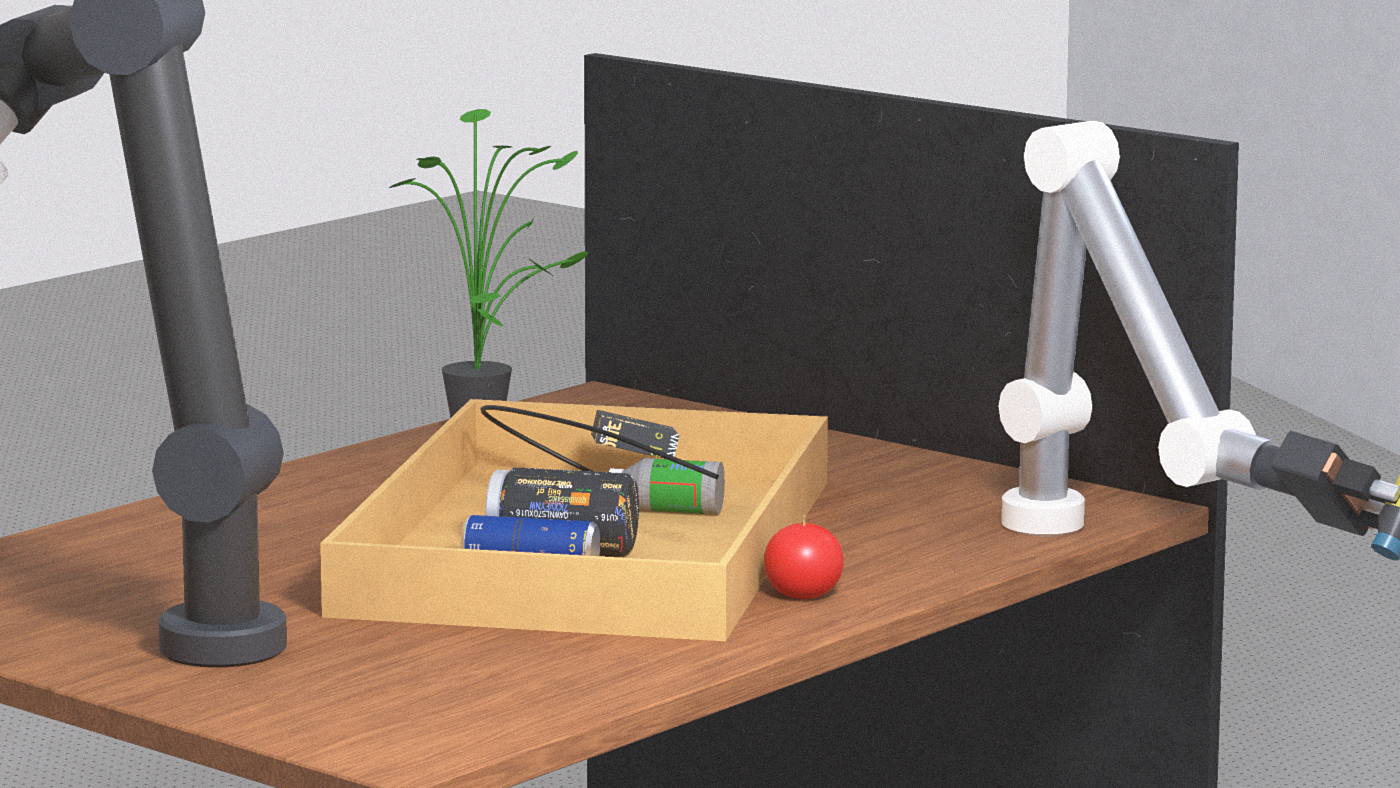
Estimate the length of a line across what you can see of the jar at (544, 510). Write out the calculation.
Actual span ≈ 15.6 cm
Edge pixels: (485, 507), (638, 515)
Span in pixels = sqrt((638 - 485)^2 + (515 - 507)^2) = 153 px
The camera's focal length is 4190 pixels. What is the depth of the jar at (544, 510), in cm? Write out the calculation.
Depth = focal length * actual span / span in pixels = 4190 * 15.6 / 153 = 427.2 cm
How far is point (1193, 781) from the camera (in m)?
4.57
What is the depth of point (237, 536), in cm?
392.2
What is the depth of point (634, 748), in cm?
510.9
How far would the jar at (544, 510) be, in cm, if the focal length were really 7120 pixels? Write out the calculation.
Depth = focal length * actual span / span in pixels = 7120 * 15.6 / 153 = 726.0 cm
